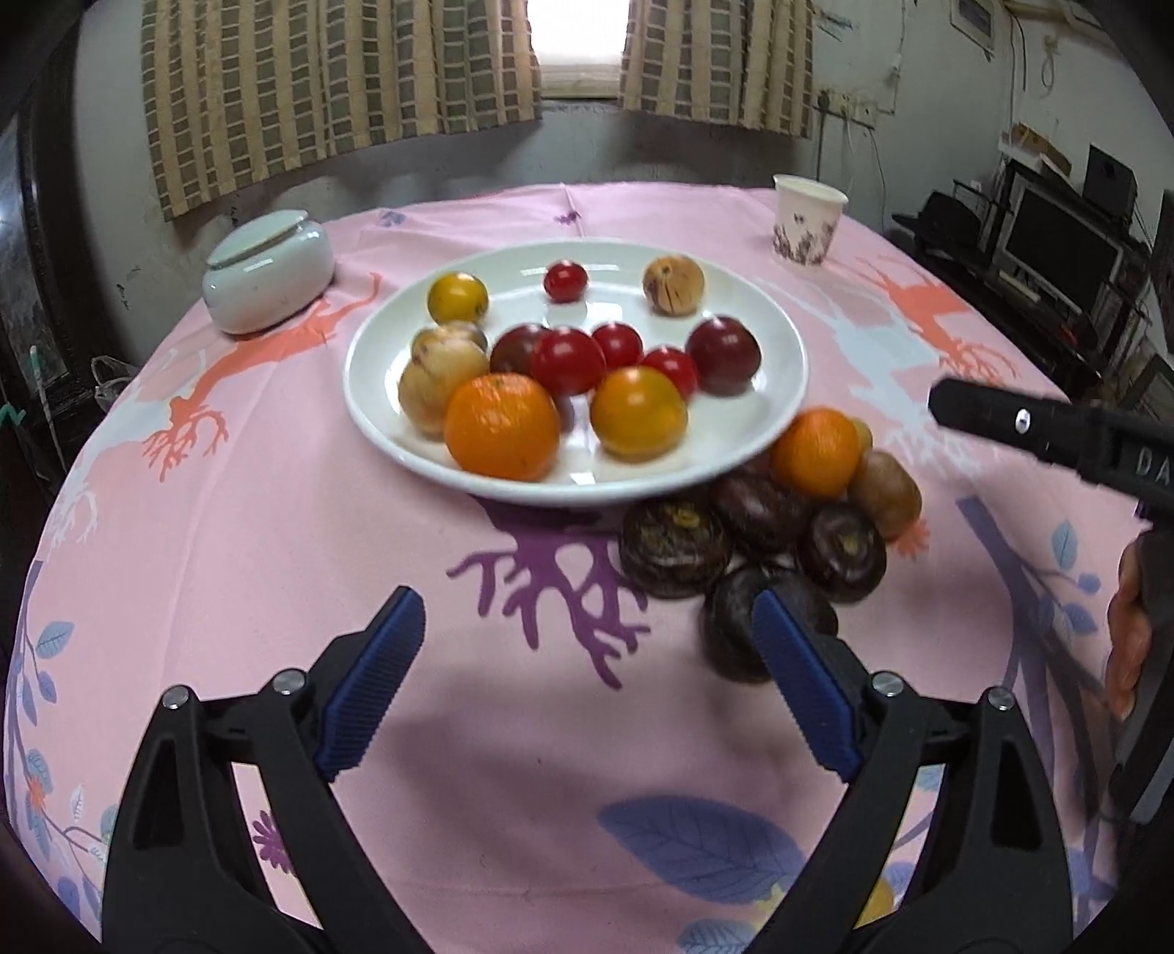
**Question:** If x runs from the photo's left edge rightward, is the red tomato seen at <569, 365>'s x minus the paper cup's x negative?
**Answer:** Yes

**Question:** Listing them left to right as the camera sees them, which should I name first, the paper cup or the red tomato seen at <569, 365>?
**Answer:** The red tomato

